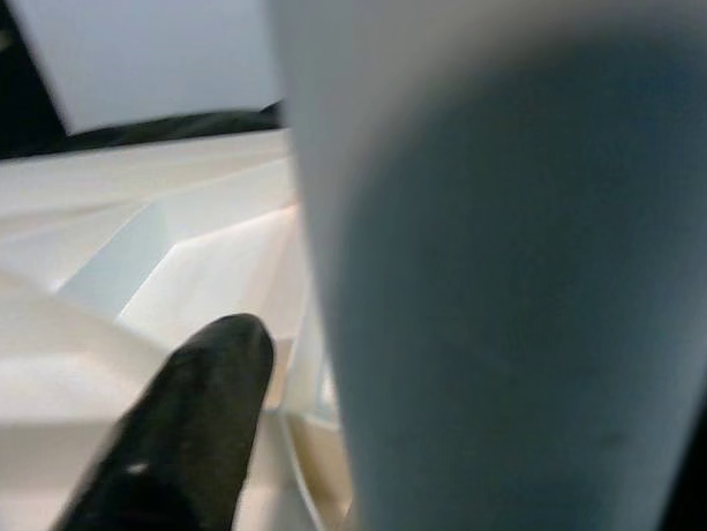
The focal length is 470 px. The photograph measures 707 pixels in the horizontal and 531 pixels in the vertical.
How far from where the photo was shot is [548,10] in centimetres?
9.9

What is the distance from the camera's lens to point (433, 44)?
112 mm

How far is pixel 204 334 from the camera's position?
0.088m

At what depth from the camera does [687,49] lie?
0.338 ft

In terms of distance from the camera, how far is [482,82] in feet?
0.331

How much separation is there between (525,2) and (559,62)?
0.055 feet

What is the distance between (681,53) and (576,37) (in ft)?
0.085

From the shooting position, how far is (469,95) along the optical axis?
102 millimetres

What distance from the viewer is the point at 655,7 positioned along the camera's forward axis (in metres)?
0.111

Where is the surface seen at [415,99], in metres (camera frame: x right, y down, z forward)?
(0.015, -0.040, 0.113)

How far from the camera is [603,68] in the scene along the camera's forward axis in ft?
0.316

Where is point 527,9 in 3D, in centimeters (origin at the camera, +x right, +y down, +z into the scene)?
(3.8, -5.5, 10.0)

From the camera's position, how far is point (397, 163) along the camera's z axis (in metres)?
0.114

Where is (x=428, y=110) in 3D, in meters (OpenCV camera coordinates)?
(0.018, -0.036, 0.109)

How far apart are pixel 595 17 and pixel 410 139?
0.154 ft
